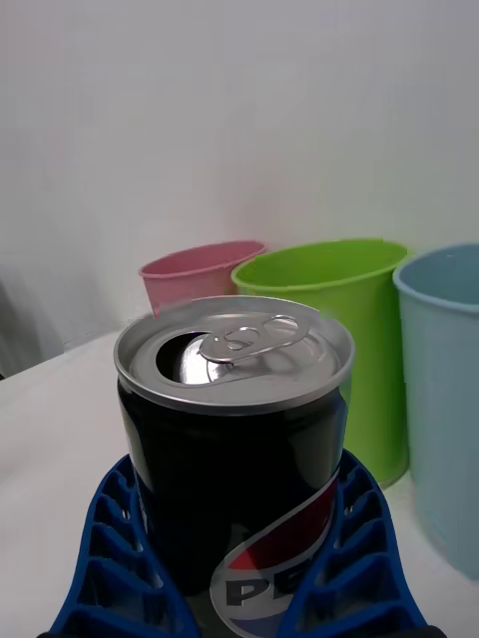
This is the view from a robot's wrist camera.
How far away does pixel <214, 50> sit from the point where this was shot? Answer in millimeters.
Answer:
Roughly 469 mm from the viewpoint.
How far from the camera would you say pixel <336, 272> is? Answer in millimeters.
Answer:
Roughly 440 mm.
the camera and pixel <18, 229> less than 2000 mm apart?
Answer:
Yes.
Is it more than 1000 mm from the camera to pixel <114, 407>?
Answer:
No.
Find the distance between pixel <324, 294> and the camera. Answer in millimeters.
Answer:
Somewhere near 303 mm.
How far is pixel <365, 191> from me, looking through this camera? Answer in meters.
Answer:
It's roughly 0.407 m from the lens.
